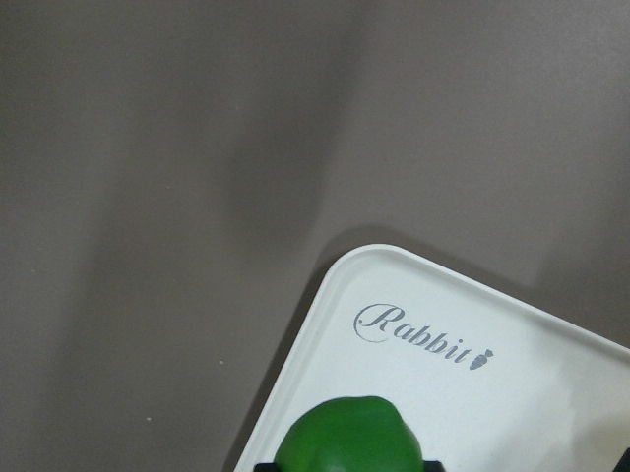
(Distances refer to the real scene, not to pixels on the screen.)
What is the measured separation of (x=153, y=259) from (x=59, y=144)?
8.7 centimetres

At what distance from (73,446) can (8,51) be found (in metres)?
0.252

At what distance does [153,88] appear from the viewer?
266mm

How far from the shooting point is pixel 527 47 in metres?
0.257

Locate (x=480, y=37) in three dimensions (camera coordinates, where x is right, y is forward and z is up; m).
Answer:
(0.093, 0.257, 0.113)

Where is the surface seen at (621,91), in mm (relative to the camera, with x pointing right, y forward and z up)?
(175, 261, 84)

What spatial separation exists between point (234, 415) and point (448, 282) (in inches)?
6.33

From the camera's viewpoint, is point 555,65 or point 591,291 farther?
point 591,291

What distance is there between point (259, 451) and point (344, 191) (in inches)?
6.96

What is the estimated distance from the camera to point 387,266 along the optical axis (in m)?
0.277

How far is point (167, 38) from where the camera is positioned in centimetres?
26.1

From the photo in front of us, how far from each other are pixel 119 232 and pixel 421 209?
0.184 metres

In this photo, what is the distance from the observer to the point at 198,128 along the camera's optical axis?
0.269m

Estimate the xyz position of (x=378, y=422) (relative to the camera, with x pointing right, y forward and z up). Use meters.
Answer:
(0.020, 0.148, -0.060)

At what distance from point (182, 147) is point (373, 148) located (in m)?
0.113

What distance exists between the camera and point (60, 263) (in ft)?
0.931

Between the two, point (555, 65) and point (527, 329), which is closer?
point (555, 65)

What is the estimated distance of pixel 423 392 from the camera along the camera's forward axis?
289mm

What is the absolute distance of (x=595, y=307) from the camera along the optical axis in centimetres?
28.2

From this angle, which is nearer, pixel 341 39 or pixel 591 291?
pixel 341 39

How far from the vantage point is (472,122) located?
26.5cm
